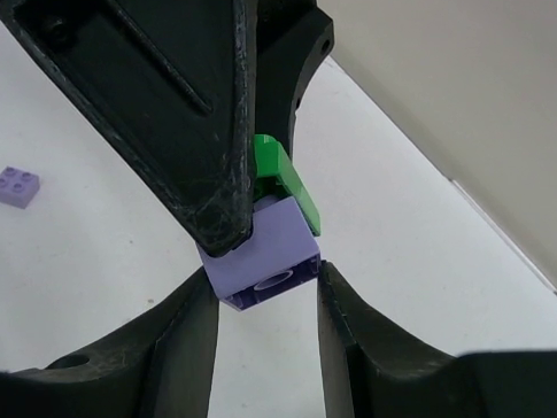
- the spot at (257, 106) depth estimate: 196 millimetres
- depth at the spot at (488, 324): 536 millimetres
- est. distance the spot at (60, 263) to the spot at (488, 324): 478 millimetres
